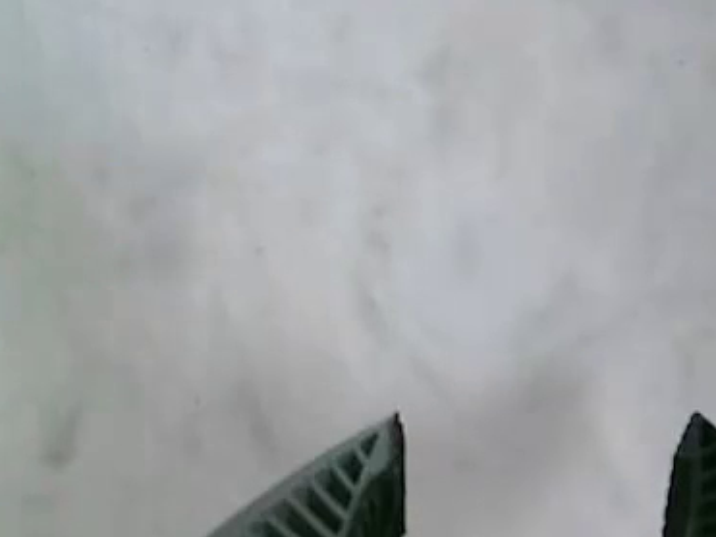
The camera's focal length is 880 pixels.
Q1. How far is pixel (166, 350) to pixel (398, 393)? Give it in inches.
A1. I get 1.6 inches.

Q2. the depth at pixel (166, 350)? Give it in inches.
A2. It's roughly 6.0 inches from the lens.

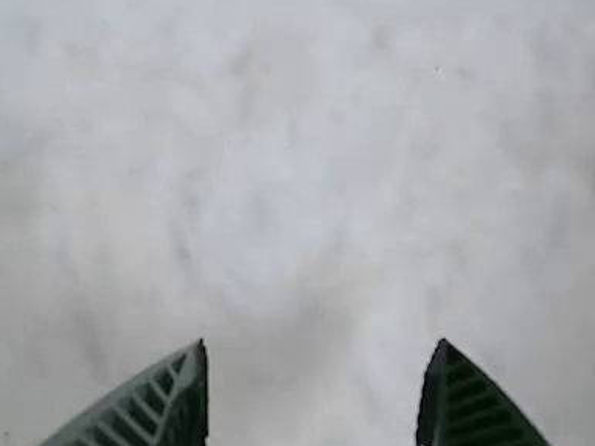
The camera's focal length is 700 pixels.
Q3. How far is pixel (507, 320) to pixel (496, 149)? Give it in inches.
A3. I get 1.3 inches.

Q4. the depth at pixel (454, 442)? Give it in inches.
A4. It's roughly 3.9 inches from the lens.

